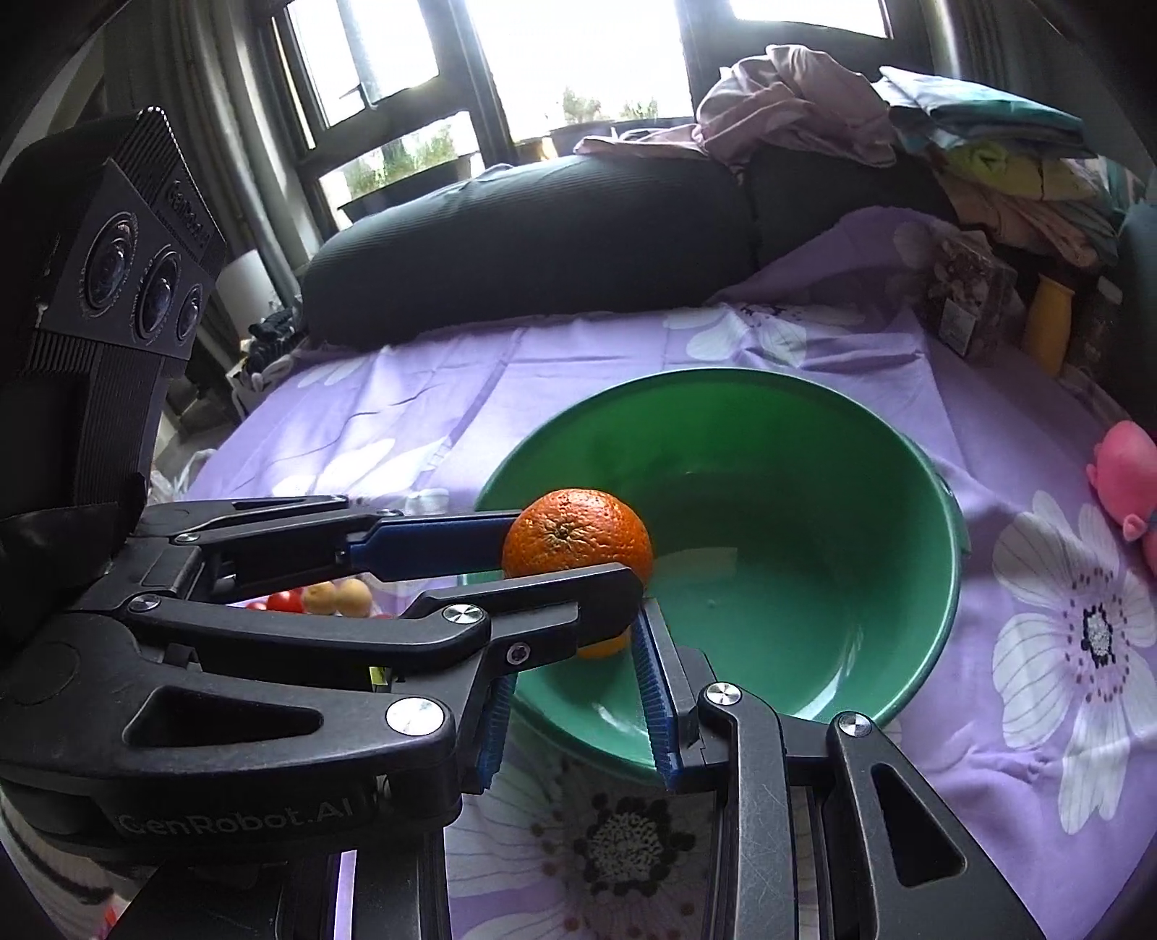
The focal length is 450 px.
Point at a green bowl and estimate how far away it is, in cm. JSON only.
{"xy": [809, 540], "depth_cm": 21.8}
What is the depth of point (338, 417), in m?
0.469
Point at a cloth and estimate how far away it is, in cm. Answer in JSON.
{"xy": [403, 426], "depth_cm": 40.0}
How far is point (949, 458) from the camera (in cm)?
22.7
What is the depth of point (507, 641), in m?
0.072
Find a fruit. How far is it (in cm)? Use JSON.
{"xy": [564, 530], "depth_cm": 10.7}
